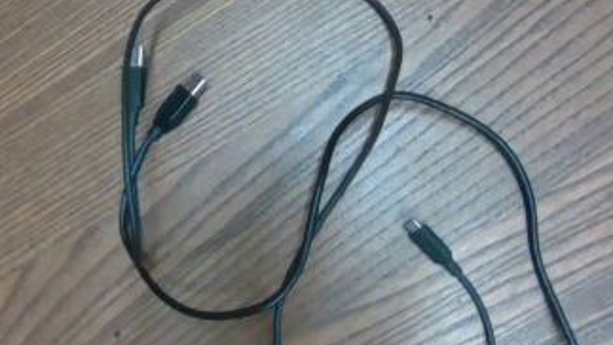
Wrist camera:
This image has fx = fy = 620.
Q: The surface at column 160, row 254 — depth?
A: Estimated at 14.6 inches.
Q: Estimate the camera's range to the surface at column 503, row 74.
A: Estimated at 14.7 inches.
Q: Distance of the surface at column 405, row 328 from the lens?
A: Looks like 14.4 inches.
